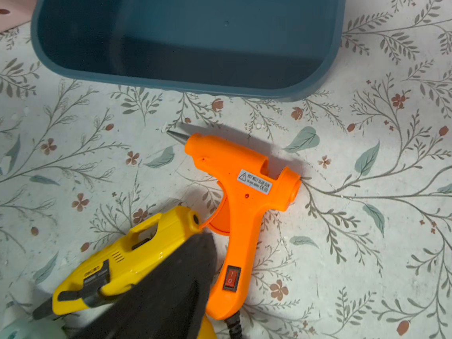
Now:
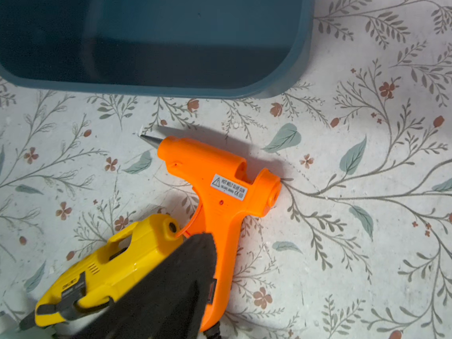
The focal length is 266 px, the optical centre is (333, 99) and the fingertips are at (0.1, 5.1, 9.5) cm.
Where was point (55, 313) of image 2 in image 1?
[77, 300]
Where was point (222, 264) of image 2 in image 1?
[246, 255]
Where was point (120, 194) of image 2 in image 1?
[140, 187]
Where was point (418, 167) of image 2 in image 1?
[425, 170]
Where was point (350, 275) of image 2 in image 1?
[362, 268]
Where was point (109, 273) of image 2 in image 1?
[134, 261]
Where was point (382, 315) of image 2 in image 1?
[391, 306]
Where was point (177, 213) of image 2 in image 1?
[198, 207]
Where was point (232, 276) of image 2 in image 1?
[252, 268]
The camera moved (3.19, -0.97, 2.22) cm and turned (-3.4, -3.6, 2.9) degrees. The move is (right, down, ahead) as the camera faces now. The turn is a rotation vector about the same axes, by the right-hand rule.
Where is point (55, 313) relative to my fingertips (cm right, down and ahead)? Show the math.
In image 1: (77, 300)
Lens distortion: small
Corrected for the turn = (77, 300) rotated by (3.4, 3.6, -2.9) degrees = (126, 278)
Shift in x = 126 − 55 = 71 px
Pixels from centre = 126 − 333 = -207 px
Depth = (focal length × move right − pixels from centre × move ahead) ÷ shift = (266 × 3.19 − (-207) × 2.22) ÷ 71 = (848.54 − (-459.54)) ÷ 71 = 1308.08 ÷ 71 = 18.4 cm
Right of the camera ≈ -19.3 cm
Down from the camera ≈ 13.9 cm
From the fingertips = (right, down, depth) − fingertips = (-19.3, 13.9, 18.4) − (0.1, 5.1, 9.5) = (-19.4, 8.8, 8.9) cm
Between the fingers? no
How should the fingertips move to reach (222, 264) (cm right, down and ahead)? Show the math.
In image 1: (246, 255)
Lens distortion: small
Corrected for the turn = (246, 255) rotated by (3.4, 3.6, -2.9) degrees = (274, 236)
Shift in x = 274 − 222 = 52 px
Pixels from centre = 274 − 333 = -59 px
Depth = (focal length × move right − pixels from centre × move ahead) ÷ shift = (266 × 3.19 − (-59) × 2.22) ÷ 52 = (848.54 − (-130.98)) ÷ 52 = 979.52 ÷ 52 = 18.8 cm
Right of the camera ≈ -7.9 cm
Down from the camera ≈ 10.9 cm
From the fingertips = (right, down, depth) − fingertips = (-7.9, 10.9, 18.8) − (0.1, 5.1, 9.5) = (-8.0, 5.8, 9.3) cm
Between the fingers? no
